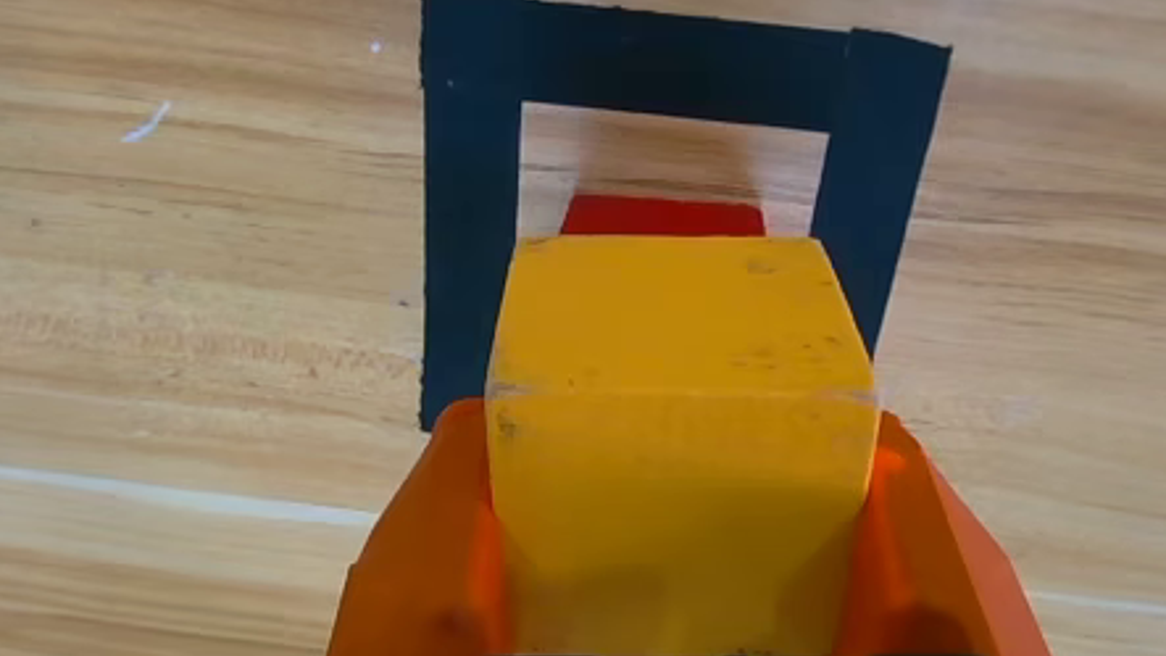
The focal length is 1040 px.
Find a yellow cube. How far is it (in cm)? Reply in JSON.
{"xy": [683, 407], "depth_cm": 11.3}
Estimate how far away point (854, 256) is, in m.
0.221
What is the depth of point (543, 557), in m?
0.124
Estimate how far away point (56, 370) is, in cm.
24.9
